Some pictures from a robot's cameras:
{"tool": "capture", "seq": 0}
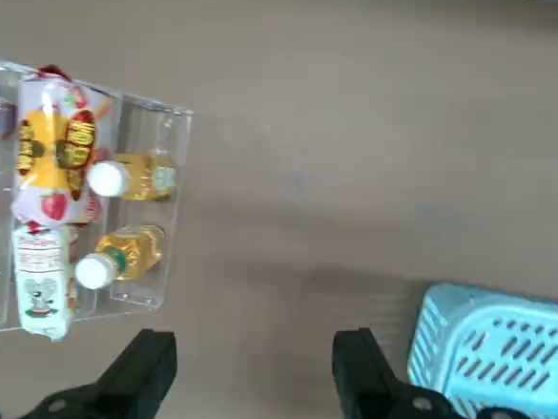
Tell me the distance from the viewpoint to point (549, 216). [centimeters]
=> About 55.0 centimetres
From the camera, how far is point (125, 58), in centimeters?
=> About 55.7 centimetres
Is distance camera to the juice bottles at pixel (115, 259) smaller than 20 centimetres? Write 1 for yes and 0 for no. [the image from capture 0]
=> 0
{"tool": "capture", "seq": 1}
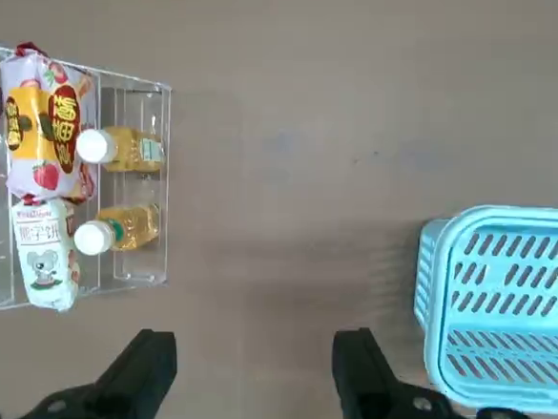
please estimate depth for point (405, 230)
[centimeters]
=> About 58.3 centimetres
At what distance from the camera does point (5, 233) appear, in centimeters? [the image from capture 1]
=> About 47.5 centimetres
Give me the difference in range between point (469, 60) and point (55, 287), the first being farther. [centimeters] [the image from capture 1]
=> About 10.4 centimetres
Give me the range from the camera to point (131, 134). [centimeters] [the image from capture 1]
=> About 49.8 centimetres
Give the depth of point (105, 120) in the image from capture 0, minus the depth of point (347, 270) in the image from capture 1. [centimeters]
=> -12.6 centimetres
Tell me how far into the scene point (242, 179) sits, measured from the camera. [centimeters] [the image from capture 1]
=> About 59.0 centimetres
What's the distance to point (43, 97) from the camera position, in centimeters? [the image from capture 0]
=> About 39.3 centimetres
